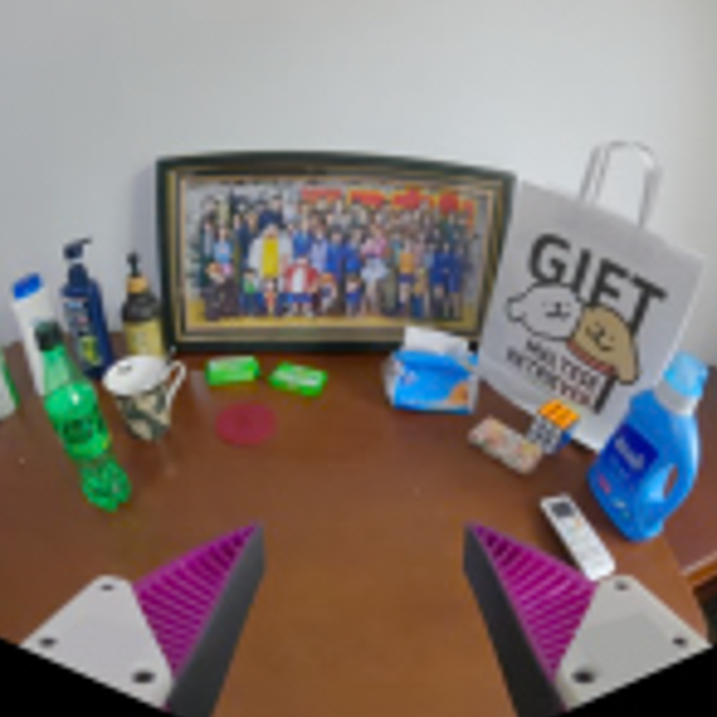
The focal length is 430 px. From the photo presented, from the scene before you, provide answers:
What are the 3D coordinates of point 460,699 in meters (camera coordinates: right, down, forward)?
(0.095, 0.320, 0.294)

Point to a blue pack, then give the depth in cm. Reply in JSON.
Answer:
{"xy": [431, 368], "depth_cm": 64.6}

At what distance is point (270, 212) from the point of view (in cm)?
67.9

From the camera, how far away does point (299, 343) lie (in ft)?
2.502

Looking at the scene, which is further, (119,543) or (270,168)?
(270,168)

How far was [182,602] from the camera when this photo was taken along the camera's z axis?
0.094 metres

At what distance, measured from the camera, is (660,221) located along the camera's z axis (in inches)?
33.19

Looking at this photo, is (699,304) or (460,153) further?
(699,304)

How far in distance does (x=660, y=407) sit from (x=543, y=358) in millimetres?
234

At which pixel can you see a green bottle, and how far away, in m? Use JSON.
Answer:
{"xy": [85, 431], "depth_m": 0.376}

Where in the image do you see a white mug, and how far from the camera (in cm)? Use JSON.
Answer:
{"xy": [148, 392], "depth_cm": 51.3}

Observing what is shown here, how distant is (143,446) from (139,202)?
44.2 cm

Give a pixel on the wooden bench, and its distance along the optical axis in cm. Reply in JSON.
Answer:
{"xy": [358, 558], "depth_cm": 43.8}

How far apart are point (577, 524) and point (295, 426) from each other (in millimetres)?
417

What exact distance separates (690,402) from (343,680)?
484 mm

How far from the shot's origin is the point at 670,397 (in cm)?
40.2

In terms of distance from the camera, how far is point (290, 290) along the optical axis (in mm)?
733

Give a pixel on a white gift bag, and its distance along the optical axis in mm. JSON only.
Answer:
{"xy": [597, 304], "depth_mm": 540}

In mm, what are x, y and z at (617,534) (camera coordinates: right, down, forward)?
(352, 238, 467)

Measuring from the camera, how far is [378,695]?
0.989 feet

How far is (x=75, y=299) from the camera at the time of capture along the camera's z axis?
1.875ft

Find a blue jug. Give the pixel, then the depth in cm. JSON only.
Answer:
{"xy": [651, 451], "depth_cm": 42.7}

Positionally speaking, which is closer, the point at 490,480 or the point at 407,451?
the point at 490,480
